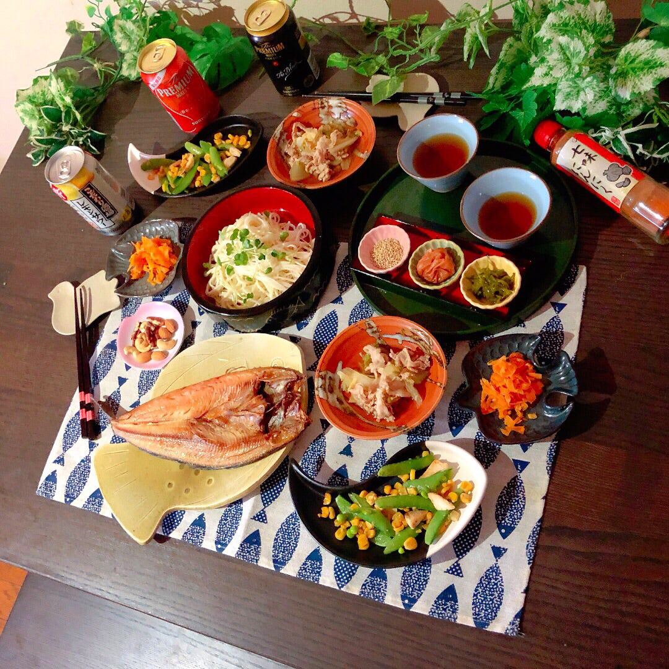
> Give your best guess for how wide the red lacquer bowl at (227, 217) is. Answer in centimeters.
My estimate is 16.9 centimeters.
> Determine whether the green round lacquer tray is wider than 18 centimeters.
yes
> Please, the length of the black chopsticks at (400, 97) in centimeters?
Estimated 20.5 centimeters.
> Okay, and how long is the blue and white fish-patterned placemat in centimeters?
Roughly 48.6 centimeters at its longest.
